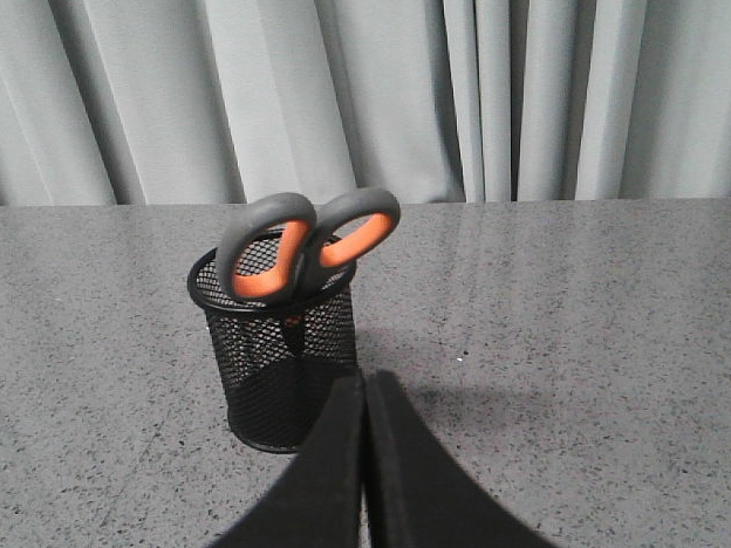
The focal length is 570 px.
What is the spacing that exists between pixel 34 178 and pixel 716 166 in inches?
29.13

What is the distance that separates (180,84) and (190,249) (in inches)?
7.35

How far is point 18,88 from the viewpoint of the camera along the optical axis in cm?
60.0

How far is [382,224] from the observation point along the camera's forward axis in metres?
0.243

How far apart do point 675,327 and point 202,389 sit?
31.4 centimetres

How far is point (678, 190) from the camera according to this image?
1.936 ft

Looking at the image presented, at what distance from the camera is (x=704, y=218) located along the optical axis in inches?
20.54

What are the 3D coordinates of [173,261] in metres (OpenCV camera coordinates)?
(-0.176, -0.011, 0.528)

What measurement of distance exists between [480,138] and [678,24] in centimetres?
19.8

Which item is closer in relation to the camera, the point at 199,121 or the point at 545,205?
the point at 545,205

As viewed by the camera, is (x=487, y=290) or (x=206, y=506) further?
(x=487, y=290)

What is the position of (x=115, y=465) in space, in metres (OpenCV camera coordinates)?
(-0.136, 0.104, 0.318)

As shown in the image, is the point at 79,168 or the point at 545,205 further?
the point at 79,168

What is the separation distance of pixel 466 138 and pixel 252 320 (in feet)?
1.237

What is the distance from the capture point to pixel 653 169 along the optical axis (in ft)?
1.957

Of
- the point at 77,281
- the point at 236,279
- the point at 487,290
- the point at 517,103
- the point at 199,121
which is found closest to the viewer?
the point at 236,279

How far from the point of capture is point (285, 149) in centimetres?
61.1

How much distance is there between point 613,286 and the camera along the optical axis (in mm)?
436

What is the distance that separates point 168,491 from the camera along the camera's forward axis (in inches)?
11.83

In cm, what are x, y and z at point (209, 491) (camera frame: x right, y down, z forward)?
(-8.0, 11.1, 29.8)

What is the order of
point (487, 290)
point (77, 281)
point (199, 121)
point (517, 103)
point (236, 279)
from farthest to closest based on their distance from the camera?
1. point (199, 121)
2. point (517, 103)
3. point (77, 281)
4. point (487, 290)
5. point (236, 279)

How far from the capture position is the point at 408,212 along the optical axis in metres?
0.581

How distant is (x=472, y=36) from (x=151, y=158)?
363 mm
